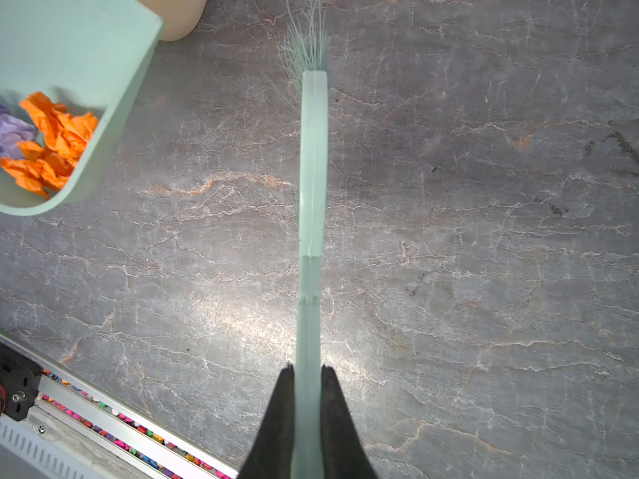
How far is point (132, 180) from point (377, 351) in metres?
0.337

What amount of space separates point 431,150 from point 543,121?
98 millimetres

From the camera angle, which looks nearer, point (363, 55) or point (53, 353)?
point (363, 55)

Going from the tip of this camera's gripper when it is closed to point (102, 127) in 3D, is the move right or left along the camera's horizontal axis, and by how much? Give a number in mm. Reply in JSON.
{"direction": "left", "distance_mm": 103}

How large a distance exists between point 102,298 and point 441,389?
39.9 centimetres

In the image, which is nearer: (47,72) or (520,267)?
(47,72)

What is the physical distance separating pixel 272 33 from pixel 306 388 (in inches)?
12.93

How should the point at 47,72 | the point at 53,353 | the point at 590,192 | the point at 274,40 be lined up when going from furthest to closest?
the point at 53,353 > the point at 274,40 > the point at 590,192 > the point at 47,72

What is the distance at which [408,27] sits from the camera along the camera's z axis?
0.266 m

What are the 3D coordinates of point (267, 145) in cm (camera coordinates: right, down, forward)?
(-5.7, -9.6, 28.9)

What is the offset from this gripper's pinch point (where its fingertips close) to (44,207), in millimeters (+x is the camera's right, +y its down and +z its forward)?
(-138, -63, 37)

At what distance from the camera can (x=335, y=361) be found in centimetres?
28.4

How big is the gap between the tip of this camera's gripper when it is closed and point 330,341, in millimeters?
197

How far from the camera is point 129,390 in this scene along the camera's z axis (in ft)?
1.055

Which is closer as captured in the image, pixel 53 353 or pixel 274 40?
pixel 274 40

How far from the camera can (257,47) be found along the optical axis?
288 millimetres

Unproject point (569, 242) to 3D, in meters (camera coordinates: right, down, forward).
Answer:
(0.222, 0.002, 0.253)

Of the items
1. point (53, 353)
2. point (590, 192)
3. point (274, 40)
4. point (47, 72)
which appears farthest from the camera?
point (53, 353)

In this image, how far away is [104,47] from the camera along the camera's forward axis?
0.140 meters

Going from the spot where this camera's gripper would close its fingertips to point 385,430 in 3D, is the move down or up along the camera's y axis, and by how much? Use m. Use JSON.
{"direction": "down", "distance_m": 0.131}

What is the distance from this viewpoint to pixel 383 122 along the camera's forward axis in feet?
0.891

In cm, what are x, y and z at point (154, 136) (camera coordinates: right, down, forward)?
(-19.9, -11.6, 30.8)

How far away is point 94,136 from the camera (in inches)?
5.02

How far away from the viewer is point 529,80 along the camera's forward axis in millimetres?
253

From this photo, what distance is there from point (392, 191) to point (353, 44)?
148 millimetres

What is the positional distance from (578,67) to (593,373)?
0.834 ft

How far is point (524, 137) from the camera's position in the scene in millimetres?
255
